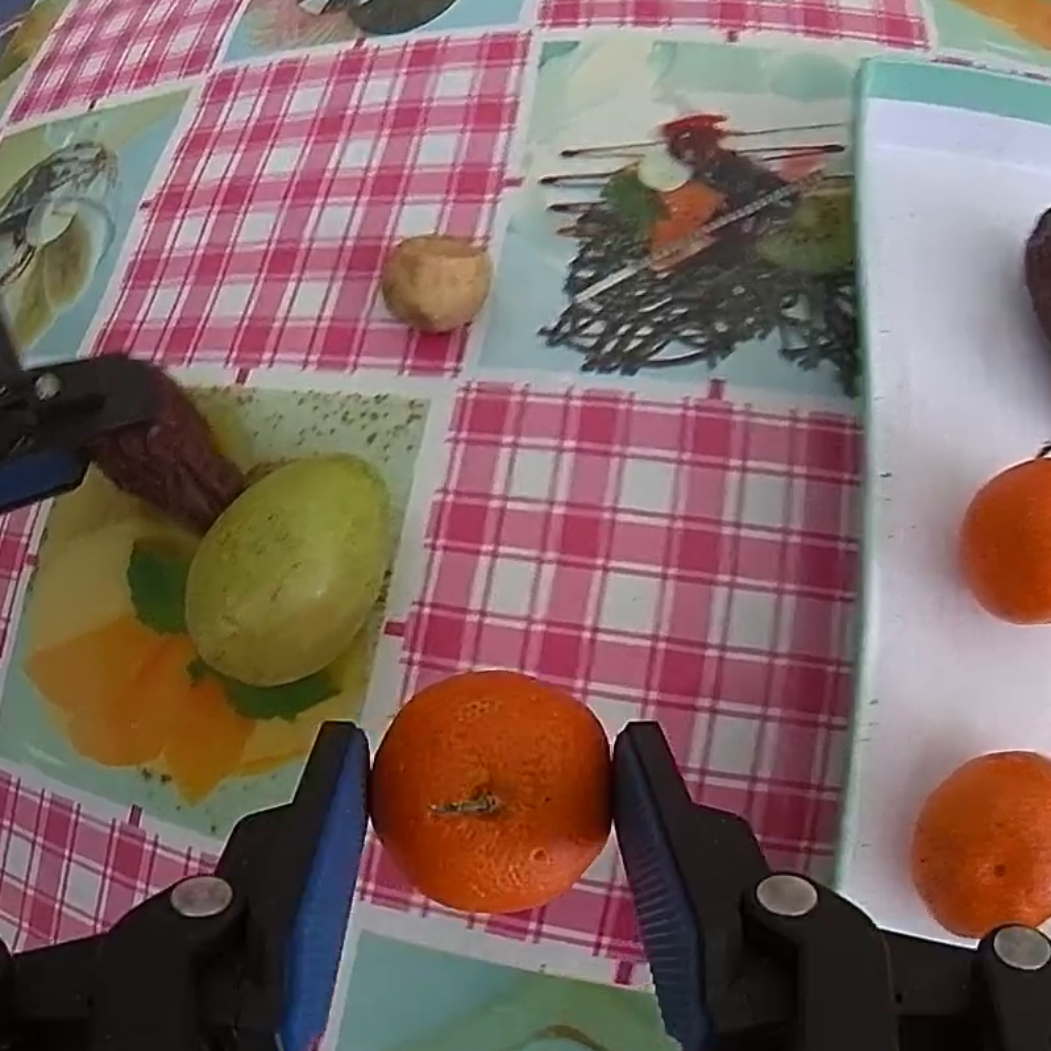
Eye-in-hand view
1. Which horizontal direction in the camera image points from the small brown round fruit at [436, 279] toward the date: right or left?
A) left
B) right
A
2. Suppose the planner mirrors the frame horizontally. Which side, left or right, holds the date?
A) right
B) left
A
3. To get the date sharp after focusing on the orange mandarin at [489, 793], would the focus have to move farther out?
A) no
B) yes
B
